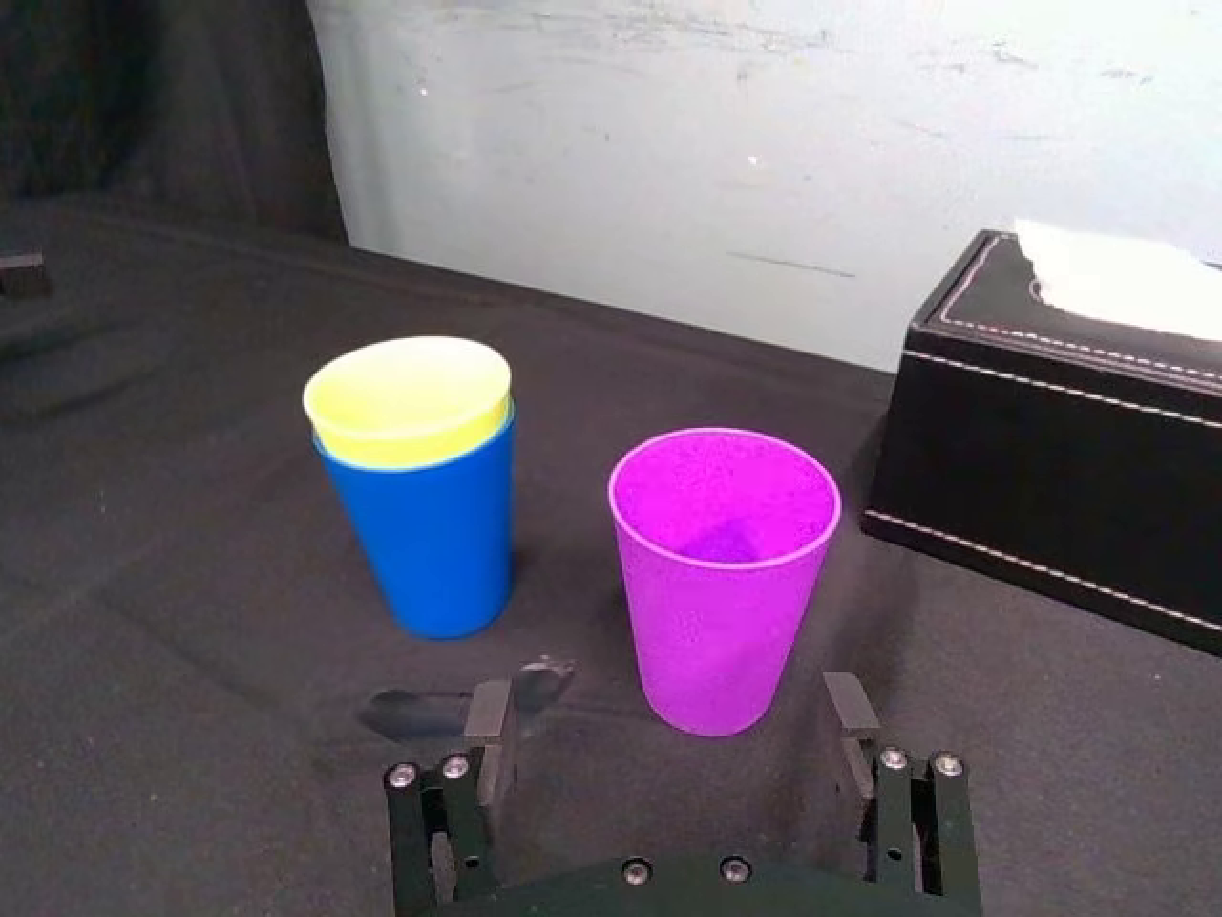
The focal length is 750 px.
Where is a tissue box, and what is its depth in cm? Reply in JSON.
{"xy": [1051, 461], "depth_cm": 25.9}
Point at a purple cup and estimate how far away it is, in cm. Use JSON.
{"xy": [726, 575], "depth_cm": 18.4}
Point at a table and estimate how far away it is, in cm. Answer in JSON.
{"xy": [174, 633], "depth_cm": 27.4}
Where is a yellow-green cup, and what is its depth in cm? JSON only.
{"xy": [405, 400], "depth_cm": 25.9}
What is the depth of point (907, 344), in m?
0.267
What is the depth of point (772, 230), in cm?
69.2
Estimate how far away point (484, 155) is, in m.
0.828
